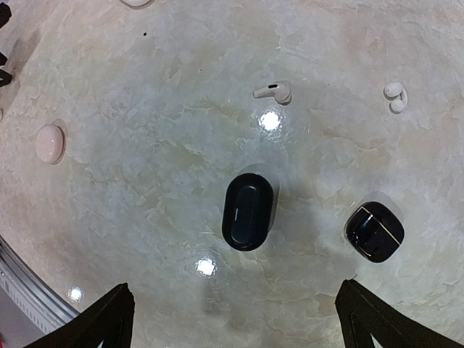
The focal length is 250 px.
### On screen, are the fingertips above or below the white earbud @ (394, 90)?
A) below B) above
A

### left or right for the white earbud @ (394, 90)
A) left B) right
B

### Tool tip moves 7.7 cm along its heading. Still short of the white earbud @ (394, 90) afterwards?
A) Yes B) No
A

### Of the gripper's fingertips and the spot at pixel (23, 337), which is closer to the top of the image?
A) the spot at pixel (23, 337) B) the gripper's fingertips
B

